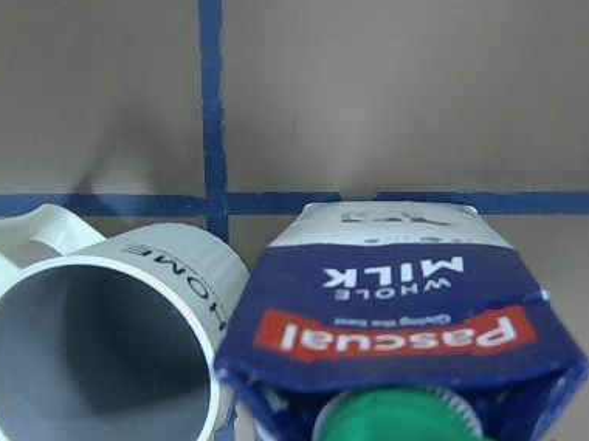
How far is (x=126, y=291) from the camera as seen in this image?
319 mm

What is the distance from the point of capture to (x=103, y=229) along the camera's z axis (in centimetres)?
32.5

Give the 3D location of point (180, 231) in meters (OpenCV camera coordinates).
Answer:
(-0.047, 0.005, 0.298)

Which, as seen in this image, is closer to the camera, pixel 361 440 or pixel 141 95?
pixel 361 440

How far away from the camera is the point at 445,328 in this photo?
146 millimetres

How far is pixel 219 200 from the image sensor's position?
31.6 cm

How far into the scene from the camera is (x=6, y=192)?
1.073ft

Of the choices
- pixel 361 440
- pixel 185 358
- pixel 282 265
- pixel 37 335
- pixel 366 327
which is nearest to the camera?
pixel 361 440

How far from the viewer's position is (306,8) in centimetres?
30.0

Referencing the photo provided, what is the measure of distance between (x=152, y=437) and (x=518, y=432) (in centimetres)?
17.9

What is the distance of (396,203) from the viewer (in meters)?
0.291

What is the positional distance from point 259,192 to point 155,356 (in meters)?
0.087

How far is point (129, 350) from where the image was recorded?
1.056 feet

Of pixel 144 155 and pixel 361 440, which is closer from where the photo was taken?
pixel 361 440

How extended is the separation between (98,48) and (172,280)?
0.129 m

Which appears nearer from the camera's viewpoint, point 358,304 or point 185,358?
point 358,304

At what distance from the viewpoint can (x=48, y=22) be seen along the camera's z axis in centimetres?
31.4

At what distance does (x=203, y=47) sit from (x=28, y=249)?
0.116m

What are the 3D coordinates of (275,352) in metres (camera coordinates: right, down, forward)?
(-0.004, 0.026, 0.140)

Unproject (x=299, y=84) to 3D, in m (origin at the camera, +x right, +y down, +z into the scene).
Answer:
(0.002, -0.057, 0.305)

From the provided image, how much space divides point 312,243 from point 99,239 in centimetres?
13.9

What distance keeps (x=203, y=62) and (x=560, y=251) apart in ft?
0.559

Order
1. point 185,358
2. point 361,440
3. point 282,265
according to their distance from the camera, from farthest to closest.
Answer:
point 185,358 → point 282,265 → point 361,440
